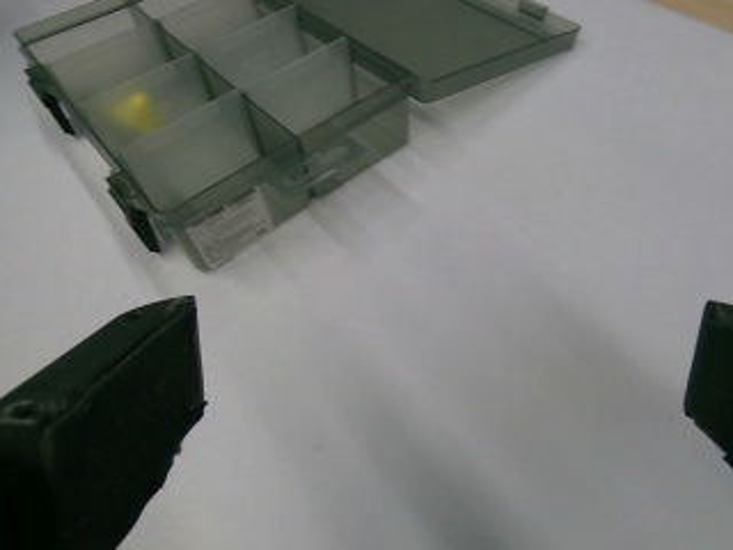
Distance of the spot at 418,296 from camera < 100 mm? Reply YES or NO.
NO
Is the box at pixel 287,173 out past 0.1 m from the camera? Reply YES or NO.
YES
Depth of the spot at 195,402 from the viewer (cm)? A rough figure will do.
Estimated at 8 cm.
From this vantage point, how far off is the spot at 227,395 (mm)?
Around 194 mm.
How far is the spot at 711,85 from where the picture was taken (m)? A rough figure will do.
It's 0.27 m away.
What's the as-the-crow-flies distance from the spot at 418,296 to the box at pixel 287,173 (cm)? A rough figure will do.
Approximately 8 cm.
